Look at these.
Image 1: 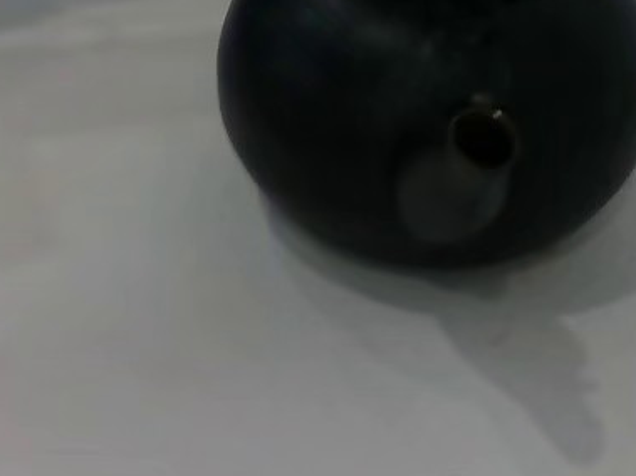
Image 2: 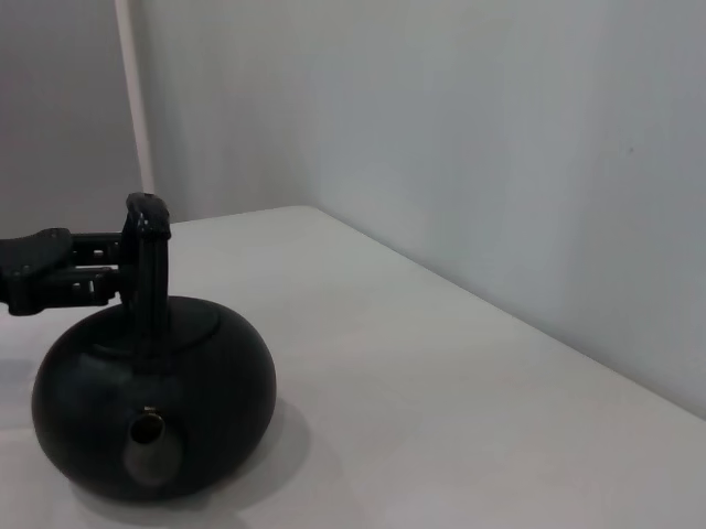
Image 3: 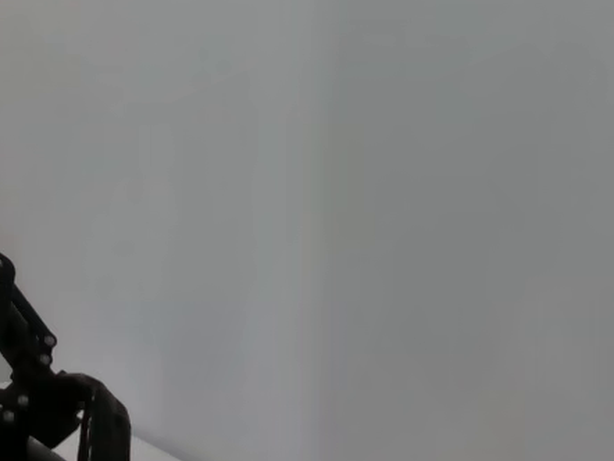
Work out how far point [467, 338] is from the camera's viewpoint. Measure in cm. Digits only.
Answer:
47.8
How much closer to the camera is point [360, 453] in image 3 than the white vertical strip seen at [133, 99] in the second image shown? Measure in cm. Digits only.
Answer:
65.5
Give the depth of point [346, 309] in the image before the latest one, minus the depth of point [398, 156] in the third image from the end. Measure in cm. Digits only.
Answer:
31.9
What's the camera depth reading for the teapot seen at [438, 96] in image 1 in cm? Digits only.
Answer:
24.2
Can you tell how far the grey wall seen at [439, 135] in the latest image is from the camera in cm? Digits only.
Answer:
46.9
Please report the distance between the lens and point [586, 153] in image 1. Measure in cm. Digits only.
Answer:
26.0
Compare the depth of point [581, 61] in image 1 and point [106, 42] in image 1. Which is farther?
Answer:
point [106, 42] in image 1
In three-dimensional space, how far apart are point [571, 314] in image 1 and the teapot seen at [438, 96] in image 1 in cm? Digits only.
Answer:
8.0
